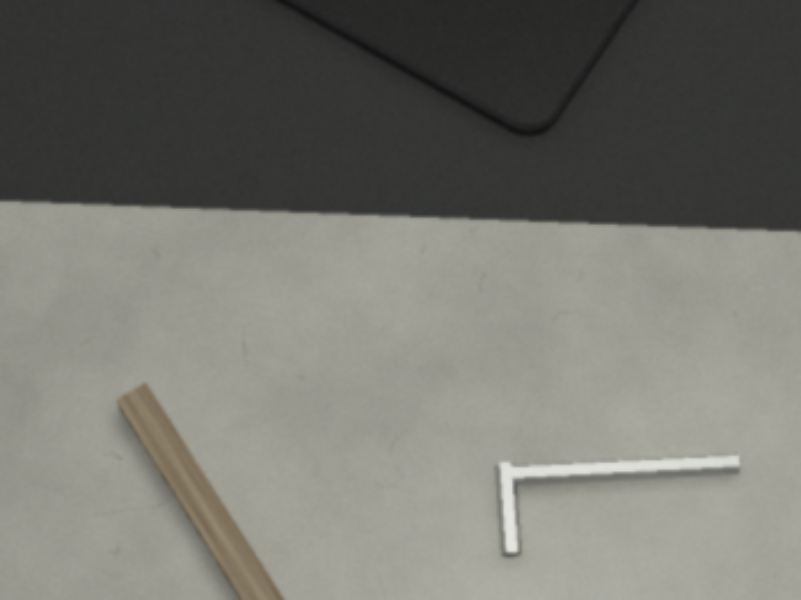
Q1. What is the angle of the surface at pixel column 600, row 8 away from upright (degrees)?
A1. Roughly 90°.

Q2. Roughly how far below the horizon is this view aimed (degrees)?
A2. Roughly 67°.

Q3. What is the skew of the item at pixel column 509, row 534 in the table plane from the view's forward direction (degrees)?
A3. Roughly 87°.

